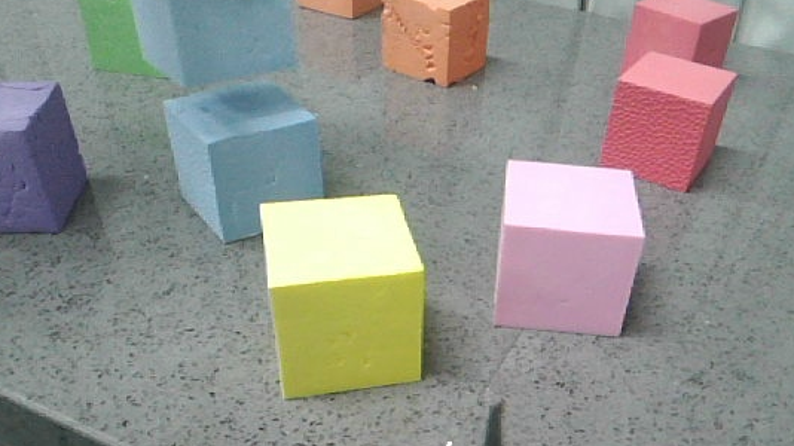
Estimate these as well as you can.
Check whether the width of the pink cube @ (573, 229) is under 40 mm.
no
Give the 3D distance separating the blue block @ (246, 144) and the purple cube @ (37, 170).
The distance of the blue block @ (246, 144) from the purple cube @ (37, 170) is about 106 mm.
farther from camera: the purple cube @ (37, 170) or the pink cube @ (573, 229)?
Seen from the camera, of the purple cube @ (37, 170) and the pink cube @ (573, 229) the further one is the purple cube.
